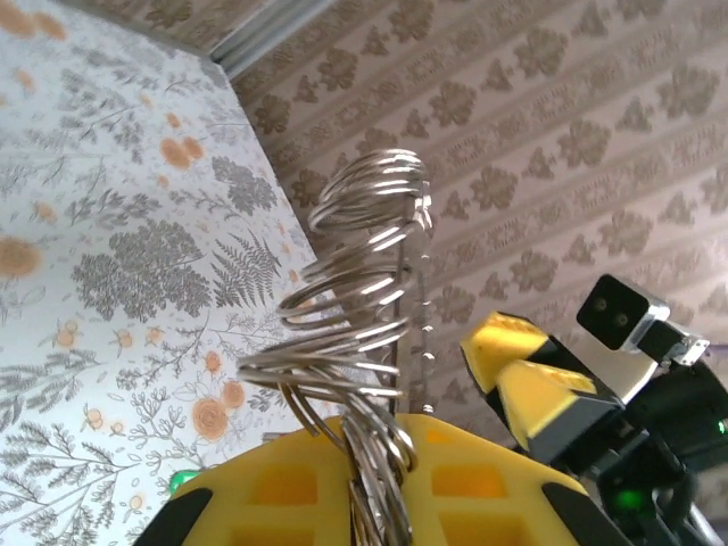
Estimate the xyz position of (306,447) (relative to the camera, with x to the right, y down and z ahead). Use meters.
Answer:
(-0.011, 0.030, 0.076)

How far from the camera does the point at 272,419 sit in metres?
0.48

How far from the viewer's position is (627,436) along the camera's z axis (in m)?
0.27

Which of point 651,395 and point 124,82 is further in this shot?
point 124,82

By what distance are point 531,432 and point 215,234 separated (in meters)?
0.41

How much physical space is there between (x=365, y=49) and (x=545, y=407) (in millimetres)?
626

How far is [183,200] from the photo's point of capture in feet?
1.64

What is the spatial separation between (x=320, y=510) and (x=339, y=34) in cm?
75.9

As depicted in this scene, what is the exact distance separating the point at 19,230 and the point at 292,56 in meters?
0.54

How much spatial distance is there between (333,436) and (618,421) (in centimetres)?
25.5

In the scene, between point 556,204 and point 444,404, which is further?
point 444,404

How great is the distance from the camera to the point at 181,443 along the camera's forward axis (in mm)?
371

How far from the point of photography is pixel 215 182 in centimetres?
56.5

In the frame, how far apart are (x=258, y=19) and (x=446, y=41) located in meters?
0.30

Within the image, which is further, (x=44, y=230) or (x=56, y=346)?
(x=44, y=230)

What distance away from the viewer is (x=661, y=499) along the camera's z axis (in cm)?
27.6

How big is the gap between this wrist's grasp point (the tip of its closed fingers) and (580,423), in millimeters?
206

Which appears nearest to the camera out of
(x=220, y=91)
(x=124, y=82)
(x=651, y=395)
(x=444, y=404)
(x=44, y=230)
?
(x=651, y=395)

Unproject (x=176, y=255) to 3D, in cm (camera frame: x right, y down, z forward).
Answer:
(-19.7, -1.9, 45.5)

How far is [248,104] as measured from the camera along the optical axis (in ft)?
2.53

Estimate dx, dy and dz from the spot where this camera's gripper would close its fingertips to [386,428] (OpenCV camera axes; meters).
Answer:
(0.001, -0.009, -0.023)

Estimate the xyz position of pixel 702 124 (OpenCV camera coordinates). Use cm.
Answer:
(44.2, -19.7, 57.9)

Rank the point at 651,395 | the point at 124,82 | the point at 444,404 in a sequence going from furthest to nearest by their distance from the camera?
the point at 444,404, the point at 124,82, the point at 651,395

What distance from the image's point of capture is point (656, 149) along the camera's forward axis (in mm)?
599

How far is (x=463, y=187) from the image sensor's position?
68.5cm

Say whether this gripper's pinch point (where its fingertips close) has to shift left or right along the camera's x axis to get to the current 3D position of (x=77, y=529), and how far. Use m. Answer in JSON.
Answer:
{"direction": "left", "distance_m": 0.188}

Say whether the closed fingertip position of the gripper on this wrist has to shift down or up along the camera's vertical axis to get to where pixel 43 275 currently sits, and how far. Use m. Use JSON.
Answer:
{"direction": "up", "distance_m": 0.033}
